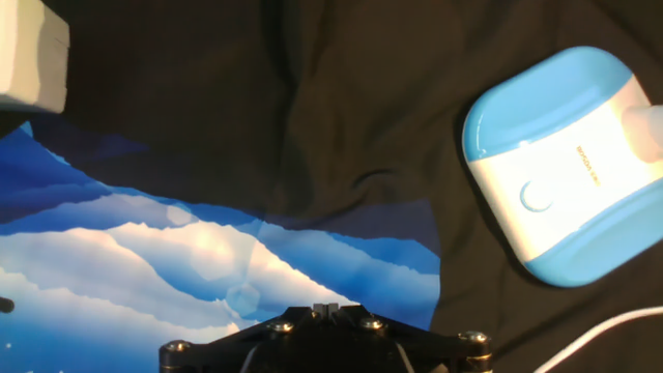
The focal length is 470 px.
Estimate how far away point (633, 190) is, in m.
0.359
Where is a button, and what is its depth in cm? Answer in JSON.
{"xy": [535, 193], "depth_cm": 35.4}
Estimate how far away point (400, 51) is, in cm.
37.4
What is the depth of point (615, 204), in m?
0.358
